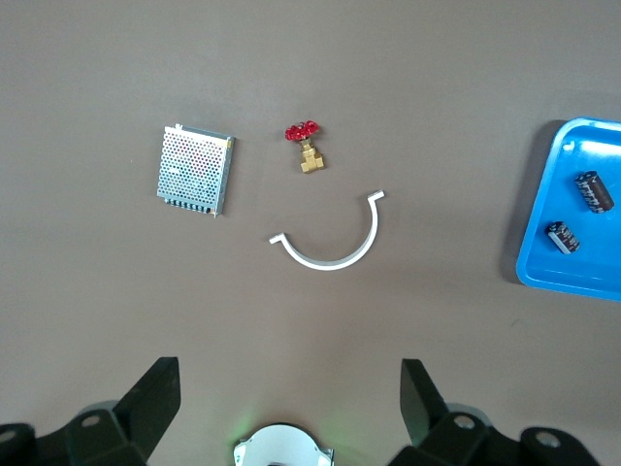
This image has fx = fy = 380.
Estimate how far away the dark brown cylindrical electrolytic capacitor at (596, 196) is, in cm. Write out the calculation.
Actual size ≈ 6.4 cm
Opposite edges: (584, 174), (605, 211)
Size in the image = √((605 - 584)² + (211 - 174)²) = 43 px
Distance = focal length × actual size / size in the image = 380 × 6.4 / 43 = 56.6 cm
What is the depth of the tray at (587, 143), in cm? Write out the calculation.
Actual size ≈ 26.4 cm
Opposite edges: (568, 121), (568, 292)
Size in the image = 292 - 121 = 171 px
Distance = focal length × actual size / size in the image = 380 × 26.4 / 171 = 58.7 cm
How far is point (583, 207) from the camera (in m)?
0.593
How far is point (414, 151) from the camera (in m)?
0.592
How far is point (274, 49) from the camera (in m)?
0.571
